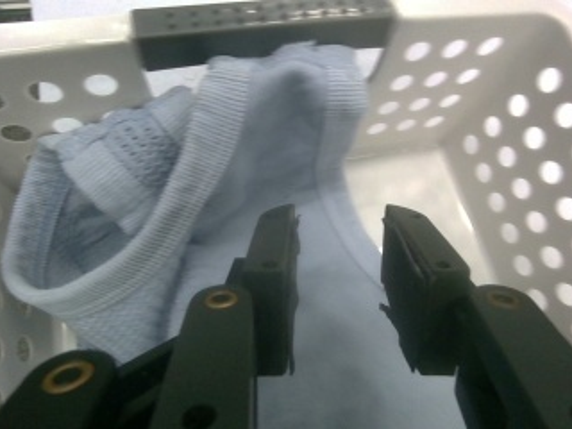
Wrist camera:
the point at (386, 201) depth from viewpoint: 188 mm
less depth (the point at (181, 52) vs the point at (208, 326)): the point at (208, 326)
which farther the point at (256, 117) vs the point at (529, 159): the point at (529, 159)
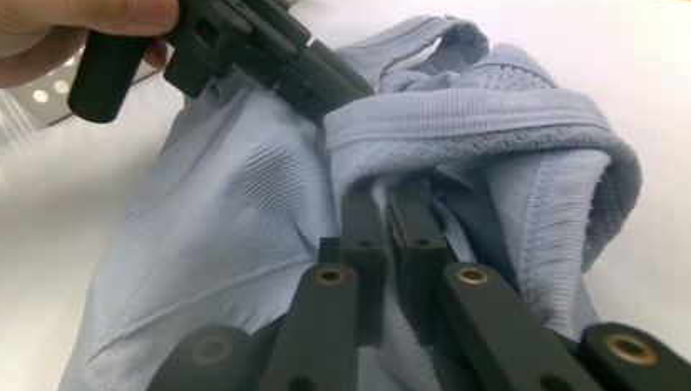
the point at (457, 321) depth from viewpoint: 63 mm
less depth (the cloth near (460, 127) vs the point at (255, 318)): the cloth near (460, 127)
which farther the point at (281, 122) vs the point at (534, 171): the point at (281, 122)
